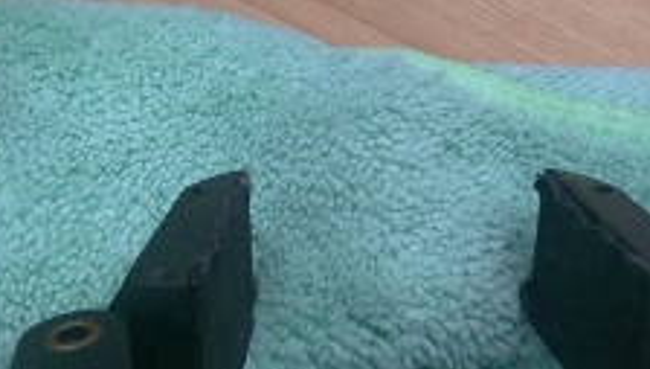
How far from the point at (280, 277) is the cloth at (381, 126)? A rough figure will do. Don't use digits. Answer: Three centimetres
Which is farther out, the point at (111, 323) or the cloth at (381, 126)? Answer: The cloth at (381, 126)
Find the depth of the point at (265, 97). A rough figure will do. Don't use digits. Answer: Twelve centimetres
